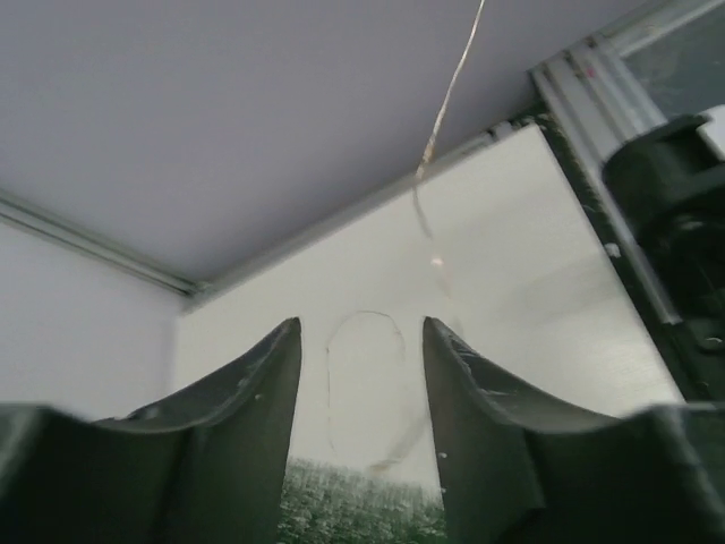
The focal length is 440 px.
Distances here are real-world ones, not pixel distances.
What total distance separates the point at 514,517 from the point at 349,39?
57.2cm

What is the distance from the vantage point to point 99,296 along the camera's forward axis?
0.745m

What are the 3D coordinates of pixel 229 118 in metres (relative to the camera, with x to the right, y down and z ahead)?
(-0.189, -0.216, 0.607)

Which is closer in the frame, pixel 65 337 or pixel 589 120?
pixel 589 120

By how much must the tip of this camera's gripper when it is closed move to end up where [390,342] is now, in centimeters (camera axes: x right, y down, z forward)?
(3.2, 6.6, 40.4)

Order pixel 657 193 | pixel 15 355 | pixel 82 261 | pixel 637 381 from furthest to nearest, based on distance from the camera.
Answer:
pixel 82 261, pixel 15 355, pixel 637 381, pixel 657 193

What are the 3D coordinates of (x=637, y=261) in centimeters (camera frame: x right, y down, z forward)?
(26.7, -1.4, 43.3)

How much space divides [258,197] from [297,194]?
0.211 ft

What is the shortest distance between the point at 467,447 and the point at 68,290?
79.7cm

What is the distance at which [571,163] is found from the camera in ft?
1.709

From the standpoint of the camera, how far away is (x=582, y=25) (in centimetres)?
55.0

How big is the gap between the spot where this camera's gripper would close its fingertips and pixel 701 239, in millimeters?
293

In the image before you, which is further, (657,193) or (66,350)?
(66,350)

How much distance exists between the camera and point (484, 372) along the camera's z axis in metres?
0.097

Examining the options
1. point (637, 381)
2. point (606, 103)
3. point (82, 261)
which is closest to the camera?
point (637, 381)

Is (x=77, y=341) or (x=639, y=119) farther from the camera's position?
(x=77, y=341)

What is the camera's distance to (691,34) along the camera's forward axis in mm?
489

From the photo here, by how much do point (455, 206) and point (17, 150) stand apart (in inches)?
23.90

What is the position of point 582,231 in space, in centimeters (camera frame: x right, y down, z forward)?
(23.4, -4.7, 47.6)

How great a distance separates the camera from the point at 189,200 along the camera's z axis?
28.40 inches

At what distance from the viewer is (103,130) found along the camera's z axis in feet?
1.965

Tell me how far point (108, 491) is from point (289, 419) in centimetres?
8.6

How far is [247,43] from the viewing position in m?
0.527

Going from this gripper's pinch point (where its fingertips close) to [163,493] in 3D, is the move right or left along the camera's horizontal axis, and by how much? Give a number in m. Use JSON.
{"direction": "left", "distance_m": 0.024}

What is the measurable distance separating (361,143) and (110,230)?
460mm

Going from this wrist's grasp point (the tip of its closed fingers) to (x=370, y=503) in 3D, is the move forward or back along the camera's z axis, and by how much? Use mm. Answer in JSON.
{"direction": "forward", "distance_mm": 109}

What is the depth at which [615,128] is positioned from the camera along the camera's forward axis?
19.53 inches
